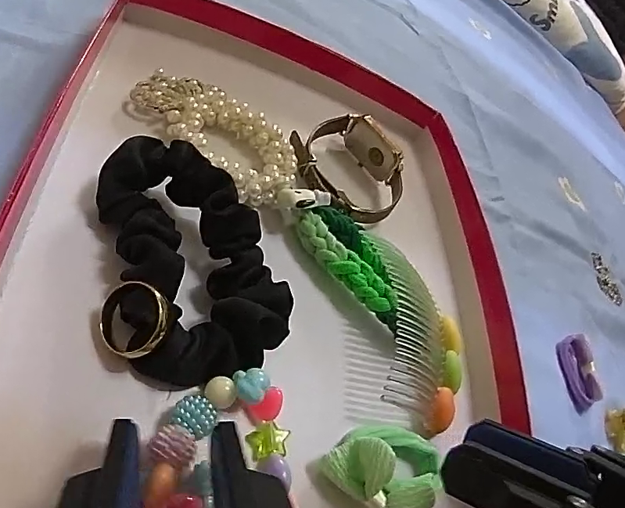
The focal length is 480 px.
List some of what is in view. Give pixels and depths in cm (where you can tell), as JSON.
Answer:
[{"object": "green braided band", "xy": [343, 261]}, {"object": "purple hair tie", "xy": [578, 365]}, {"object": "black scrunchie", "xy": [234, 268], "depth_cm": 15.8}, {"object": "gold ring", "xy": [133, 318]}, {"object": "red-rimmed tray", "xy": [460, 177], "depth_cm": 28.1}, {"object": "green hair tie", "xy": [382, 470]}]

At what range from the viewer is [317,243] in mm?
197

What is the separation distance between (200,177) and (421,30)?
1.327 feet

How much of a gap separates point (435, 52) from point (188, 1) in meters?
0.291

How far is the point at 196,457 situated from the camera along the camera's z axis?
0.122 m

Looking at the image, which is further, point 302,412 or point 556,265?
point 556,265

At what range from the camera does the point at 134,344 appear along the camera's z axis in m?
0.131

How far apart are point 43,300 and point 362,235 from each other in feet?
0.427

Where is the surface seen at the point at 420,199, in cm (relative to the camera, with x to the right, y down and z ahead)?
(6.5, -3.2, 28.2)

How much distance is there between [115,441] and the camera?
9.6 cm

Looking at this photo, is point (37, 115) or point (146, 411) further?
point (37, 115)

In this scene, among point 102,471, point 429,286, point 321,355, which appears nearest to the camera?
point 102,471

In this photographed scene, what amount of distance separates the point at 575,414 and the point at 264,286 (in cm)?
24.4

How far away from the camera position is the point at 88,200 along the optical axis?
158mm

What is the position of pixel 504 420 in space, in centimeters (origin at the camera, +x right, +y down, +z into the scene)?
(9.0, 6.9, 19.6)

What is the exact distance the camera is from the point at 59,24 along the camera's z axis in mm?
208

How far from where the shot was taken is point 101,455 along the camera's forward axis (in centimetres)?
11.5

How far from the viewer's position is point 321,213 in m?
0.206
